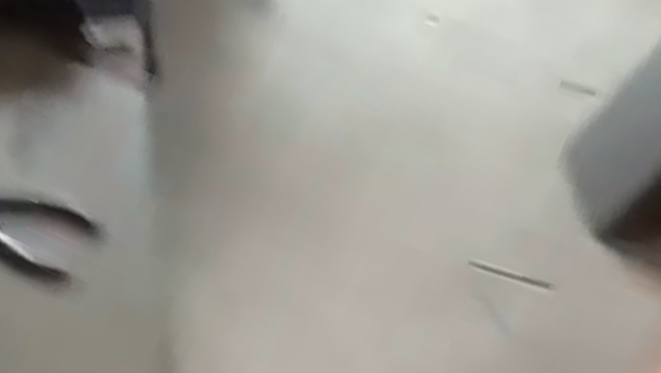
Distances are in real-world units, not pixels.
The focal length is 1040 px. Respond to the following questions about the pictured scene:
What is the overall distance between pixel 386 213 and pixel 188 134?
0.967ft

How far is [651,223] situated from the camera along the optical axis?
131.0 centimetres

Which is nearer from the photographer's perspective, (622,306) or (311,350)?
(311,350)

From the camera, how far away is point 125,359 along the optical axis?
64.1 centimetres

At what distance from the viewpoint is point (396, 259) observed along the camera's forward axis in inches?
56.53

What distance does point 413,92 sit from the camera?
5.020 feet

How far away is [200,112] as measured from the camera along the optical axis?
1.42 m

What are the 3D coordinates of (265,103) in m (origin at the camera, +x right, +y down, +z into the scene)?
(-0.091, -0.115, 1.464)

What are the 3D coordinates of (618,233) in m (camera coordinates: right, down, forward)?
(0.357, 0.059, 1.320)

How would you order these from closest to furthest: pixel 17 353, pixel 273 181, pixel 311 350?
1. pixel 17 353
2. pixel 311 350
3. pixel 273 181

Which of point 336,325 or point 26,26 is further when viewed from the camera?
point 336,325

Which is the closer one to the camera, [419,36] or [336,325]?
[336,325]

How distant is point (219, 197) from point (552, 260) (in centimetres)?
47.3

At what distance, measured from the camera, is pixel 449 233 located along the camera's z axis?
1468 millimetres

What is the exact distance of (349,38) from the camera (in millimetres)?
1526

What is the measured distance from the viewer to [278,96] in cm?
147.1

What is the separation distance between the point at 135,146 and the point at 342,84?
0.79 meters

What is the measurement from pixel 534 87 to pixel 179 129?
52.5 cm

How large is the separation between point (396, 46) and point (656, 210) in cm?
44.7

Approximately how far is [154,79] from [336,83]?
0.860ft

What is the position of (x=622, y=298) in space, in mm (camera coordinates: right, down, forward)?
(400, 155, 1448)

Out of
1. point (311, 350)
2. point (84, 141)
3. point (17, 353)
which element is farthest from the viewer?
point (311, 350)

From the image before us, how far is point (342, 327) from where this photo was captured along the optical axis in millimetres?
1151
